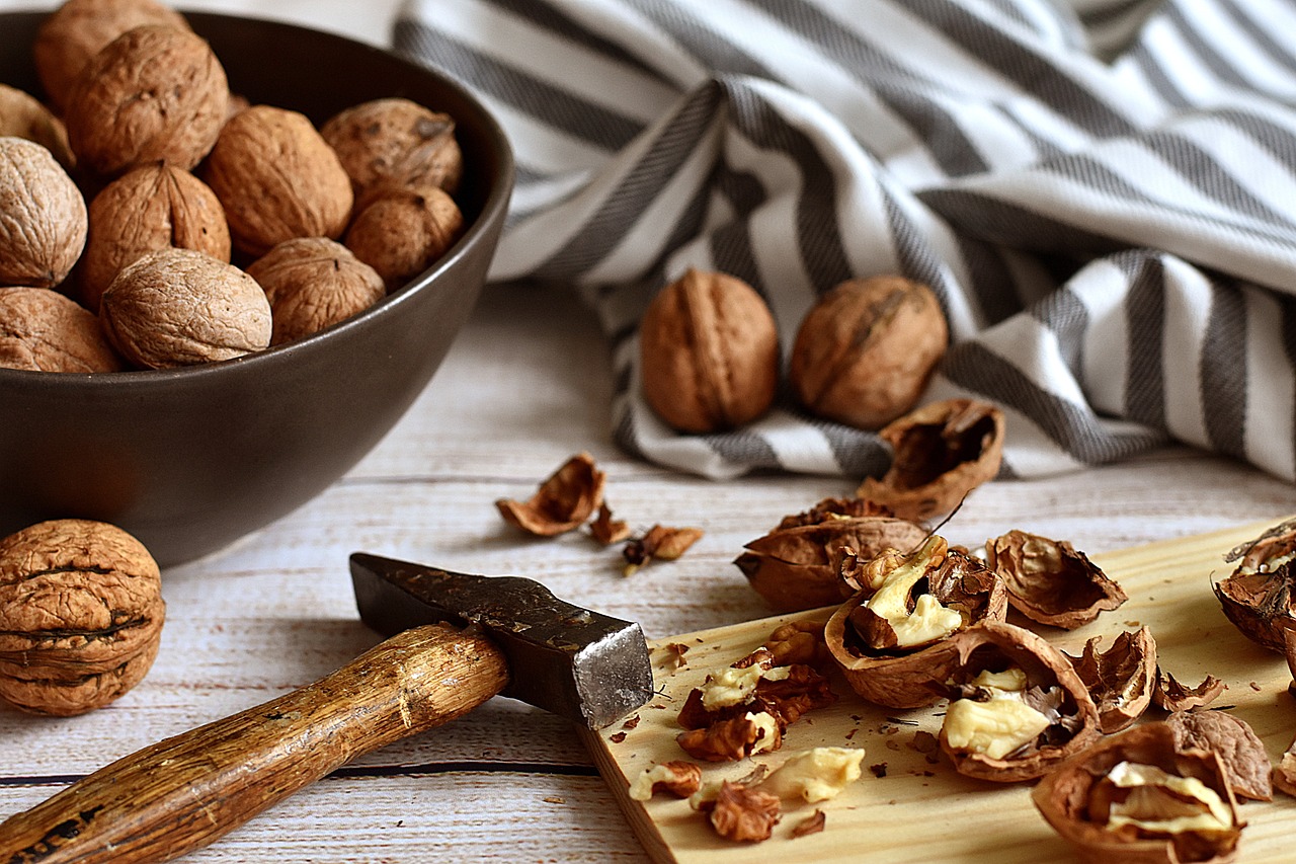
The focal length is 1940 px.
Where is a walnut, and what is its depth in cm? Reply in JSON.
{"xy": [184, 310], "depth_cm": 42.2}
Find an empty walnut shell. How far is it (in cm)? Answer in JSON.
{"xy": [818, 558], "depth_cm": 45.8}
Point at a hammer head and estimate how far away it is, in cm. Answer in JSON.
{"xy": [522, 631], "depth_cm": 41.5}
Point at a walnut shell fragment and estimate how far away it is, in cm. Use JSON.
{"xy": [911, 622], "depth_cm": 41.3}
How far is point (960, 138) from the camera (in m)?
0.599
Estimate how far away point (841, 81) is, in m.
0.611
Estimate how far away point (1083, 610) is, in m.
0.442
